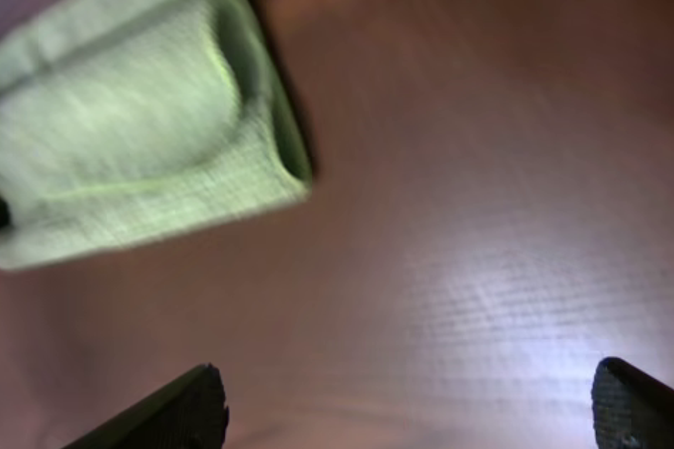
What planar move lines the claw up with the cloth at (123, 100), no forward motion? 12.3 cm left / 3.8 cm up
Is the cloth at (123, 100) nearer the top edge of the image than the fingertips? yes
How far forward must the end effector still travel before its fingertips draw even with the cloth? about 13.6 cm
